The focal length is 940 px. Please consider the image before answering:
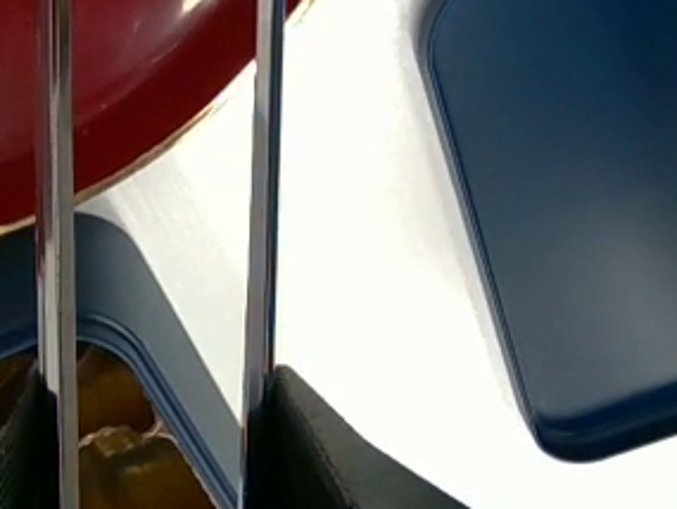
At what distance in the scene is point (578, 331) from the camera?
32.6 cm

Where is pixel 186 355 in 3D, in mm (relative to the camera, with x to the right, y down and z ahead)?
(-46, 30, 276)

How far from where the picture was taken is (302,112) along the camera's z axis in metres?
0.266

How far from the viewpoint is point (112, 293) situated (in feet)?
0.779

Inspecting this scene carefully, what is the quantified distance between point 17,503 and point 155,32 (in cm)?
16.5

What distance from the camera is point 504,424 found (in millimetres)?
343

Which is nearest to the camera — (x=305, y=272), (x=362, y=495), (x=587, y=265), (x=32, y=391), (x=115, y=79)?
(x=362, y=495)

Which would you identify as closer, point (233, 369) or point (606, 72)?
point (606, 72)

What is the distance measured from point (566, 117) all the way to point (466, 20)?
0.045m

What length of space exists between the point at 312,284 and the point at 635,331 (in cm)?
11.3

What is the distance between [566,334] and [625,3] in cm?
11.0

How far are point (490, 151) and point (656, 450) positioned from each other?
14.9 centimetres

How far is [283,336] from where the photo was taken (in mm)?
304

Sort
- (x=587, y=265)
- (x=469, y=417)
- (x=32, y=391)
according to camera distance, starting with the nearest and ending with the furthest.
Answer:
(x=32, y=391), (x=587, y=265), (x=469, y=417)

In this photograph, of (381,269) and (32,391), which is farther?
(381,269)

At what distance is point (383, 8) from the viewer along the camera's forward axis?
256 millimetres

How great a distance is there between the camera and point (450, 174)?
286 millimetres

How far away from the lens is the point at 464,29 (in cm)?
26.2

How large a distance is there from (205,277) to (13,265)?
0.062 metres

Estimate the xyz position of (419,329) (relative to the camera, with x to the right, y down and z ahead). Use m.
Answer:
(0.025, 0.025, 0.313)

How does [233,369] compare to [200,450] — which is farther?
[233,369]

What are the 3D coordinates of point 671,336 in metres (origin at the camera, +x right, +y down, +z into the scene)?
(0.110, 0.028, 0.336)

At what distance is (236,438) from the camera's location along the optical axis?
293 mm
